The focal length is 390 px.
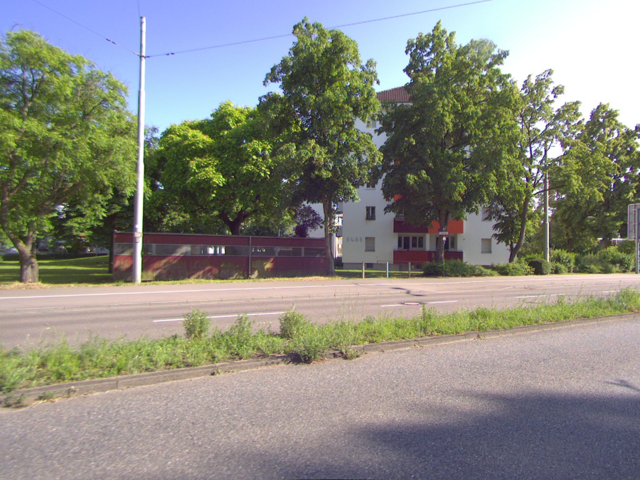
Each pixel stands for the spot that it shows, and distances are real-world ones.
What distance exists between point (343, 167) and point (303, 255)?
244 inches

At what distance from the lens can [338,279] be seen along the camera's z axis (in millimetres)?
17552

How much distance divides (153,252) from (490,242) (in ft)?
88.1

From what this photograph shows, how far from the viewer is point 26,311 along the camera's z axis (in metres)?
8.80

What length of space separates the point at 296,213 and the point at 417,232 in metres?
32.0

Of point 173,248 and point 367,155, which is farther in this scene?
point 173,248

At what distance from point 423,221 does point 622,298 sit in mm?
18157

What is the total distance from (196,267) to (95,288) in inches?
289

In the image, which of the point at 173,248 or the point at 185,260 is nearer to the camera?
the point at 185,260

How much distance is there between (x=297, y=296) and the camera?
1252cm

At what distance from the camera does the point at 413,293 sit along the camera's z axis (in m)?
13.7

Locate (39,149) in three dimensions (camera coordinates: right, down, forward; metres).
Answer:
(-10.18, -3.19, 14.74)

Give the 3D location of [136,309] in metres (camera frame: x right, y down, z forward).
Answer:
(-4.22, 1.53, 9.23)

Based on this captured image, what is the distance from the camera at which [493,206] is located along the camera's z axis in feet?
91.8

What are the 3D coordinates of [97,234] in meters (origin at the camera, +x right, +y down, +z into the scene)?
(-14.69, -0.34, 26.62)

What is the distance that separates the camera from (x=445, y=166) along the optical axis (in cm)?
2139

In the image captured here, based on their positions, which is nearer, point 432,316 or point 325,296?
point 432,316

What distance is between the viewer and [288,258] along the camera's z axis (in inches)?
876

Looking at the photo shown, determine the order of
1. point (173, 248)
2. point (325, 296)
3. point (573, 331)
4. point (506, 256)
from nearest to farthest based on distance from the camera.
point (573, 331)
point (325, 296)
point (173, 248)
point (506, 256)

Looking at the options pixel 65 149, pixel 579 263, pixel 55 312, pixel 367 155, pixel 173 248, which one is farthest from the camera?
pixel 579 263

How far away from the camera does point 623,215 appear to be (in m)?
38.7

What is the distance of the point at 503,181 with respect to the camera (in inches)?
940

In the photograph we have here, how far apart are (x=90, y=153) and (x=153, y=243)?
4904mm
